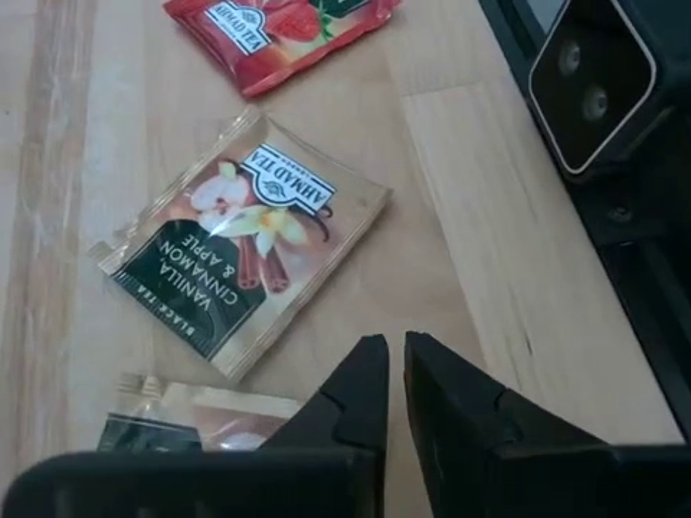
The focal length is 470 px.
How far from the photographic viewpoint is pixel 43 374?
0.431ft

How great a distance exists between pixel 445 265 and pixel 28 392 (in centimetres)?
12.4

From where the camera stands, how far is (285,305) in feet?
0.45

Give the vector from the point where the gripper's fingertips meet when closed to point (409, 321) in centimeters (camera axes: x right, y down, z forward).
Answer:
(0.8, -0.2, 2.3)

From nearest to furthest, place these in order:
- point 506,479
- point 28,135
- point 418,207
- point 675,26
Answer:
point 506,479 → point 675,26 → point 418,207 → point 28,135

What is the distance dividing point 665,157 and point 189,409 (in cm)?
14.0

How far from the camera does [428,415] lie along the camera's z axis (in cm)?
8.4

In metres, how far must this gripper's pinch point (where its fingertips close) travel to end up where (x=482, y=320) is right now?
0.04

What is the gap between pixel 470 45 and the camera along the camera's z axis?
176 mm

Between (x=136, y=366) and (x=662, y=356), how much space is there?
14.6 centimetres

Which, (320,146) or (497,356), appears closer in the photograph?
(497,356)

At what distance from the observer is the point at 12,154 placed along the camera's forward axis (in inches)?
6.53

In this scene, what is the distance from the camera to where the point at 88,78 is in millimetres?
180

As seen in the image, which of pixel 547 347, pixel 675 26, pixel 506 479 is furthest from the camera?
pixel 547 347

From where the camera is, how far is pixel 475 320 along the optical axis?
0.13 metres

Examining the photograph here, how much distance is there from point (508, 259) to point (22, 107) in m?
0.18

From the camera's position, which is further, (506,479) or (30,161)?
(30,161)

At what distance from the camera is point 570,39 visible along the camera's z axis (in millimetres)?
131

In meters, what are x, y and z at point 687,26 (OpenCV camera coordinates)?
(0.078, -0.053, 0.106)

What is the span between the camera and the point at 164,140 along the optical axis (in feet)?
0.54

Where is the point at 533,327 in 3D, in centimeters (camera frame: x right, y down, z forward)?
(5.3, 1.9, 13.0)

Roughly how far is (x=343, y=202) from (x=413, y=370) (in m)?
0.07

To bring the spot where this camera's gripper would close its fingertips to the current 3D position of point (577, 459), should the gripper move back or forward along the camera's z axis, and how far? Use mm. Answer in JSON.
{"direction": "back", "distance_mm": 70}

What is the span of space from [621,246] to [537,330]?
0.126 ft

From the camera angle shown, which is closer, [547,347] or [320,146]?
[547,347]

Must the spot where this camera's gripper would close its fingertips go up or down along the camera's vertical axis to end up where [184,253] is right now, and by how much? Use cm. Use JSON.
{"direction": "up", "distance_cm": 2.1}

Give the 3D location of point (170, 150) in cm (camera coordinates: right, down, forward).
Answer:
(-6.1, -3.8, 16.1)
